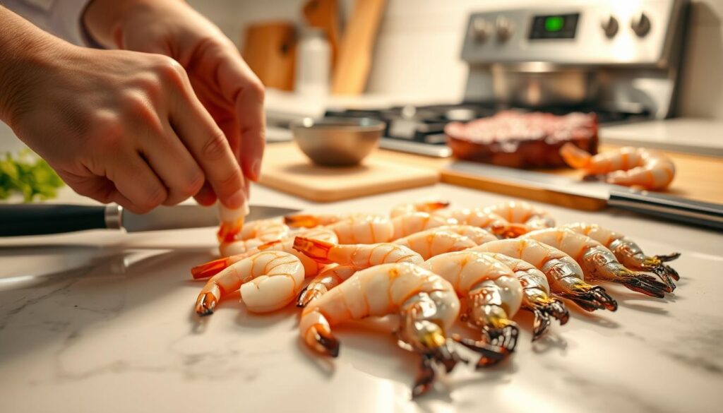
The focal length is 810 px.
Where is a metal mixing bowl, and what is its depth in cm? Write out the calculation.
Position in the image: (337, 139)
Edge pixels: (294, 140), (380, 138)
Size in the image = √((380 − 294)² + (140 − 138)²) = 86 px
Actual size ≈ 12.2 cm
Distance = focal length × actual size ÷ size in the image = 810 × 12.2 ÷ 86 = 114.9 cm
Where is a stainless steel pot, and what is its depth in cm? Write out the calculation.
Position in the image: (543, 85)
Edge pixels: (492, 82), (598, 87)
Size in the image = √((598 − 492)² + (87 − 82)²) = 106 px
Actual size ≈ 20.7 cm
Distance = focal length × actual size ÷ size in the image = 810 × 20.7 ÷ 106 = 158.2 cm
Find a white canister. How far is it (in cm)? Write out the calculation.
Position in the image: (313, 63)
Edge pixels: (312, 94), (313, 28)
Size in the image = √((313 − 312)² + (94 − 28)²) = 66 px
Actual size ≈ 16.9 cm
Distance = focal length × actual size ÷ size in the image = 810 × 16.9 ÷ 66 = 207.4 cm
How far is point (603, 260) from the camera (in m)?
0.719
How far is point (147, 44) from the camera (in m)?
0.932
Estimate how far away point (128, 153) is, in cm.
73.4
